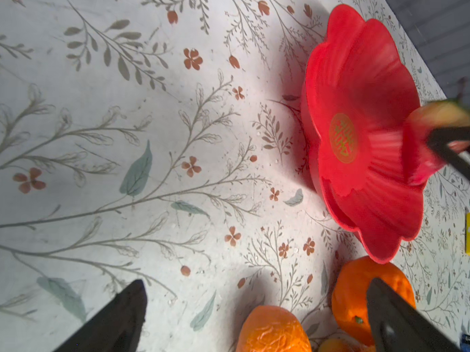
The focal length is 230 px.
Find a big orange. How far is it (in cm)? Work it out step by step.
Pixel: (272, 341)
Edge pixels: (239, 335), (306, 335)
Size in the image = 306 − 239 = 67 px
True size ≈ 4.7 cm
Depth = focal length × true size / size in the image = 230 × 4.7 / 67 = 16.1 cm
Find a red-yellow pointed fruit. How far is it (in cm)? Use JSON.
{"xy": [329, 351], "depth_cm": 21.7}
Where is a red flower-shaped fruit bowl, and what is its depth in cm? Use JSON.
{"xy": [359, 97], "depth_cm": 31.7}
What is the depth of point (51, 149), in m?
0.125
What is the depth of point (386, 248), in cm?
24.1
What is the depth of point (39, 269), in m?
0.118
